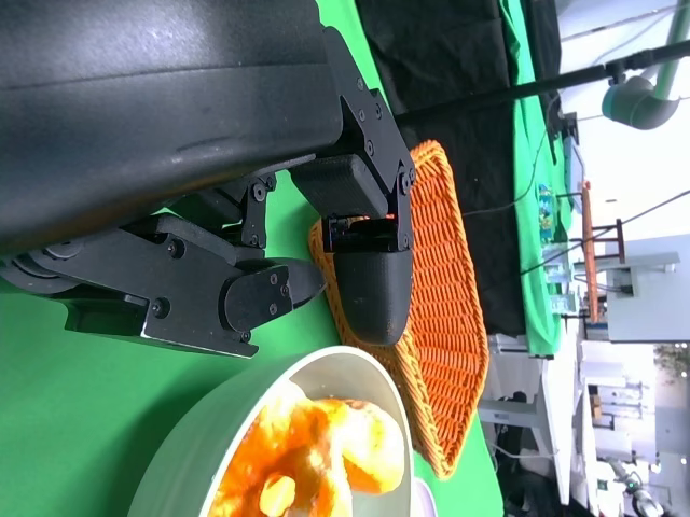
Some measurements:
<question>Does this frame include the basket?</question>
<answer>Yes</answer>
<question>In this picture, how far from the camera is point (479, 106)? No need to be exact. Tell me briefly.</question>
<answer>Estimated at 0.80 m.</answer>
